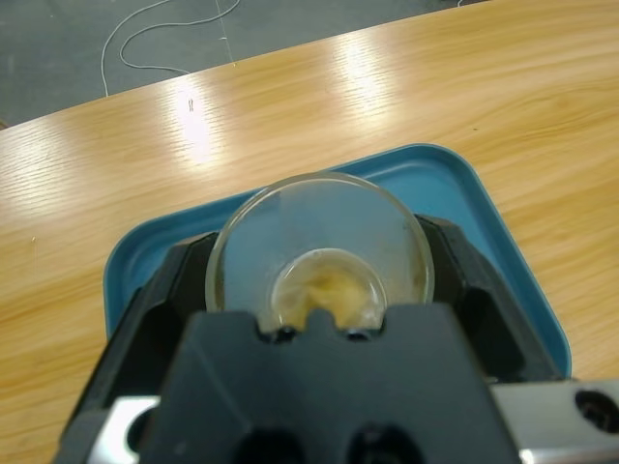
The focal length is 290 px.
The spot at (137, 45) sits 1.333 metres from the camera.
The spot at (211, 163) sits 0.207 metres from the camera.
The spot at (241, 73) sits 0.231 metres from the camera.
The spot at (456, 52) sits 0.228 metres from the camera.
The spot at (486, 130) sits 0.204 metres from the camera.
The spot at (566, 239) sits 0.177 metres from the camera.
